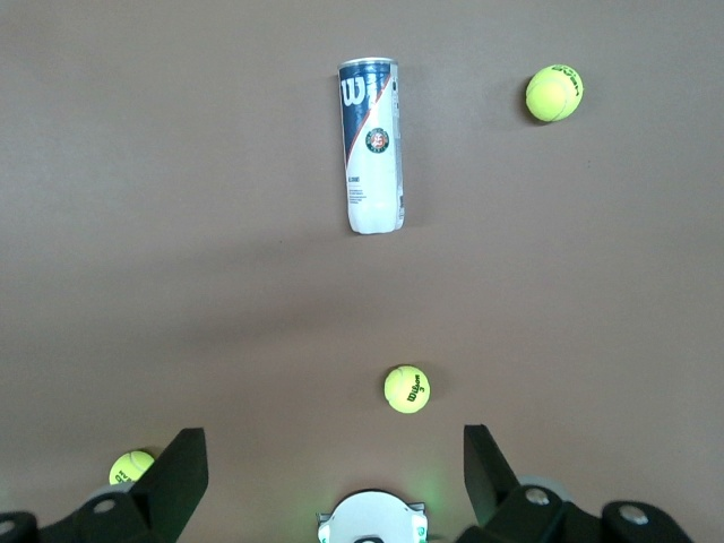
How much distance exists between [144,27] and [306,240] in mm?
348

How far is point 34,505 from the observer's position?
754 millimetres

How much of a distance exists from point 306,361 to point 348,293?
13.1 cm

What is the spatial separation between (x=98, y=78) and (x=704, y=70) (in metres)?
0.809

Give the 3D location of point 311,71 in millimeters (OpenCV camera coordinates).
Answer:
(-71, -270, 583)

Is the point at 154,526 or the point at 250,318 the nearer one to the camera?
the point at 154,526

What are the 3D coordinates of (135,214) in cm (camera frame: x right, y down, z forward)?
(-33.1, -8.5, 62.8)

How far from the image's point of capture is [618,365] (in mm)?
690

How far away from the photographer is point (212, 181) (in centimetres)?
61.7

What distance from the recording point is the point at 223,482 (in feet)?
2.441

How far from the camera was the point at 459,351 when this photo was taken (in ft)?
2.243

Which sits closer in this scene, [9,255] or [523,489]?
[523,489]

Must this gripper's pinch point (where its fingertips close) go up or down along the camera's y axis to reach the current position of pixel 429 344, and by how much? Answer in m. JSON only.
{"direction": "down", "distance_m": 0.051}

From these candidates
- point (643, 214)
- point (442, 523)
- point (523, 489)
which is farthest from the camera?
point (442, 523)

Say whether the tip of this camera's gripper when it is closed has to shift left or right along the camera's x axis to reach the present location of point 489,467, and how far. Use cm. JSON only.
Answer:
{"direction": "right", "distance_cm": 4.5}

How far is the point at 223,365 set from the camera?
68.9 cm

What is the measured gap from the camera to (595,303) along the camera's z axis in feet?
2.178

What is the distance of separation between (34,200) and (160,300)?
22.2 cm

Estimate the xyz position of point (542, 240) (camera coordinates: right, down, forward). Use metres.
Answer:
(0.260, -0.048, 0.639)

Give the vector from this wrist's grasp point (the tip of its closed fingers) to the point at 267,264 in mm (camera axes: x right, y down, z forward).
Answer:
(-133, -73, 485)

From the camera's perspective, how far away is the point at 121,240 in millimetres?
637

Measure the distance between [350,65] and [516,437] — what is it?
62.0cm

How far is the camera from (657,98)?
1.929 feet

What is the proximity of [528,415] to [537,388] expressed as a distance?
0.050 m

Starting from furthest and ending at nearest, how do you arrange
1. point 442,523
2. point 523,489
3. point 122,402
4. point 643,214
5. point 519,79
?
point 442,523 → point 122,402 → point 643,214 → point 519,79 → point 523,489

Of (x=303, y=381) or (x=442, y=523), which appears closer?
(x=303, y=381)

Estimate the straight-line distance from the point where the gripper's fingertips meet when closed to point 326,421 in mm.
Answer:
582
